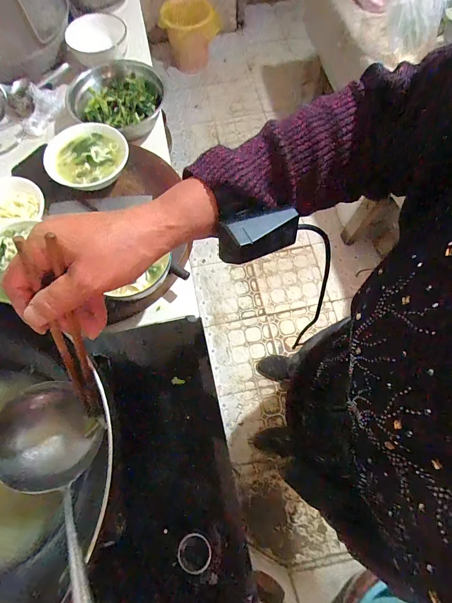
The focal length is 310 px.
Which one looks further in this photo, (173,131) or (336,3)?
(173,131)

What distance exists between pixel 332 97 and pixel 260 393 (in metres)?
1.142

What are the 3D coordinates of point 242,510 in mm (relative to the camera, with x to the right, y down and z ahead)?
(59, 738, 1108)

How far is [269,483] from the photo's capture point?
1163mm

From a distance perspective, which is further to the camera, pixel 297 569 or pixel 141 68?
pixel 297 569

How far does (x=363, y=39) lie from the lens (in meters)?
1.003

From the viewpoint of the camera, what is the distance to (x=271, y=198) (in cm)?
25.8

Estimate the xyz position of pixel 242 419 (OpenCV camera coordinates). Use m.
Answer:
(0.066, 0.464, 1.234)

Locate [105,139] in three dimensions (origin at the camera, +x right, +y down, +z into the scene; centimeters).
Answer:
(-22.9, -30.8, 59.6)

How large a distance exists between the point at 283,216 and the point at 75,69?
2.589 feet

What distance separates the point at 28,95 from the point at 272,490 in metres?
1.382

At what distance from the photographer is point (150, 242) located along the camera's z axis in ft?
0.772

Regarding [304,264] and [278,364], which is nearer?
[278,364]

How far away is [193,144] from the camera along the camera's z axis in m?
1.700

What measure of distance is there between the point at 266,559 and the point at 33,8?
160.6 centimetres

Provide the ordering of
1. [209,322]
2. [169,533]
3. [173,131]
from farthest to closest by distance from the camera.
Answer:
[173,131]
[209,322]
[169,533]

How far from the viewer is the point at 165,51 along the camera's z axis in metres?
1.785

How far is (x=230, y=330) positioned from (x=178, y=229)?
1127 mm

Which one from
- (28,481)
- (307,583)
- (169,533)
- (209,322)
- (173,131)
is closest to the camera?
(28,481)

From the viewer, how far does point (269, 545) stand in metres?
1.051

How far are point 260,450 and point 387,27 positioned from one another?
1.465 meters

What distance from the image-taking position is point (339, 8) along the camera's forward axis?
1.024 meters

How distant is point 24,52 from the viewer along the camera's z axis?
697 millimetres
